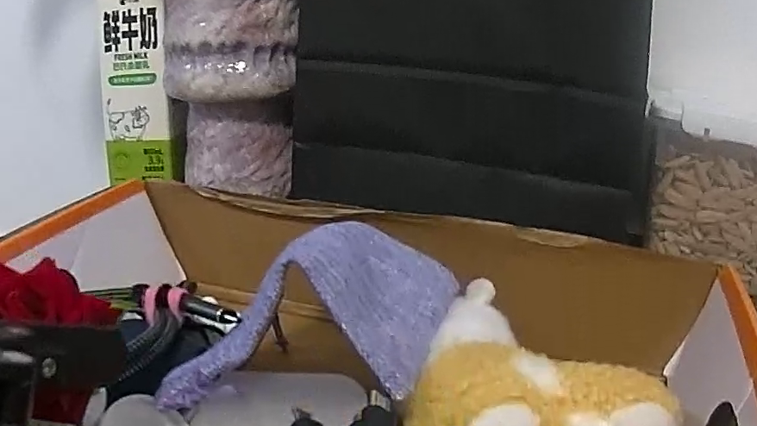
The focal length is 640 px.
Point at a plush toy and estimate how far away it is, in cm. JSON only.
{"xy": [592, 416], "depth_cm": 20.7}
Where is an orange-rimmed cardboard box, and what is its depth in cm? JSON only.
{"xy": [572, 295], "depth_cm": 30.3}
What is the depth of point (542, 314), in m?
0.311
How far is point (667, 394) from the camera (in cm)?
21.1
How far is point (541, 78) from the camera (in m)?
0.399
